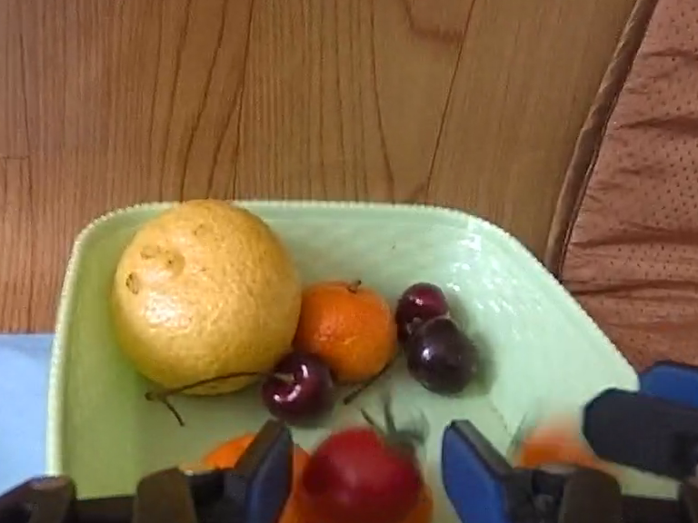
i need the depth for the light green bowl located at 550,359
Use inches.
9.4 inches, roughly.
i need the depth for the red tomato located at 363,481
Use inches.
6.0 inches, roughly.
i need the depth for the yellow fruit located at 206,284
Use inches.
8.0 inches, roughly.
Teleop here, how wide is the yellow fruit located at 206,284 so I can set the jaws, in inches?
Best guess: 2.4 inches.
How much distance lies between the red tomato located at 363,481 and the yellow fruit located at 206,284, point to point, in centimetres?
Roughly 8.5 centimetres in a straight line.
